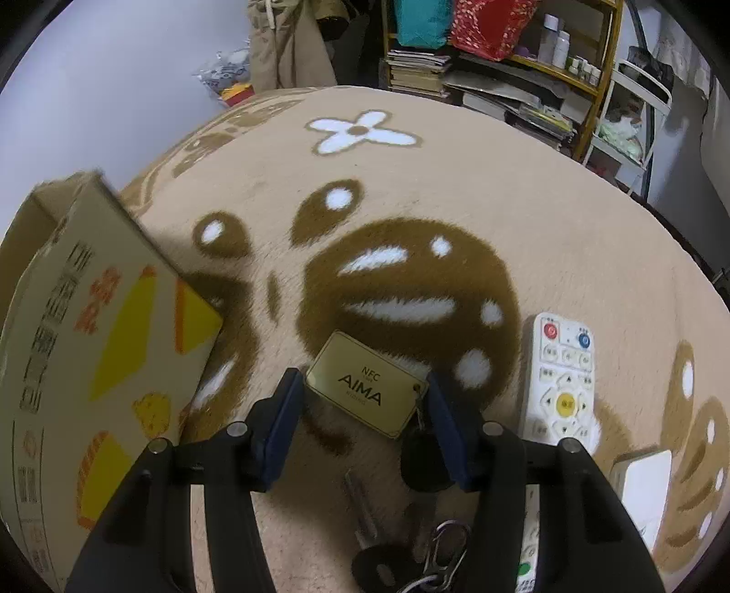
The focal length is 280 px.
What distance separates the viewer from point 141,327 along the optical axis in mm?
84

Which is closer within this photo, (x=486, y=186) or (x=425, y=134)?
(x=486, y=186)

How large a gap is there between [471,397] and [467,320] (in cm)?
3.7

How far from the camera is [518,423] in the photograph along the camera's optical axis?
0.108 m

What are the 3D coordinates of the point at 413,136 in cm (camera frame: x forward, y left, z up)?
(20.9, -4.3, 14.3)

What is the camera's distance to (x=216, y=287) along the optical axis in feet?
0.499

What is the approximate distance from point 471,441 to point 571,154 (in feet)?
3.204

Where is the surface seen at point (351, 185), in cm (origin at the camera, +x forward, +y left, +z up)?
(17.7, 0.8, 7.9)

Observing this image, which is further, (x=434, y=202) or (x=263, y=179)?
(x=263, y=179)

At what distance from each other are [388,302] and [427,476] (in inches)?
3.28

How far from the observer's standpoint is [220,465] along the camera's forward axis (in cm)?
5.7

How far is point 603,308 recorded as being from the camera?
12.7cm

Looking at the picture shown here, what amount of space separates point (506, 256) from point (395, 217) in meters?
0.069

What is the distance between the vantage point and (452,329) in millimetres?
130

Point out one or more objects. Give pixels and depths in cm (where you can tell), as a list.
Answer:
- white card (646, 488)
- beige patterned rug (411, 192): 17.1 cm
- white remote control (566, 379): 9.8 cm
- gold NFC AIMA key tag (367, 386): 11.6 cm
- metal ring (428, 579)
- box (91, 347)

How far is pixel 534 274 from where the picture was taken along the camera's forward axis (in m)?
0.140

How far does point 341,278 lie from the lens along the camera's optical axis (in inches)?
5.74

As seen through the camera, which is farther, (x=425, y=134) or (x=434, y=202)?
(x=425, y=134)
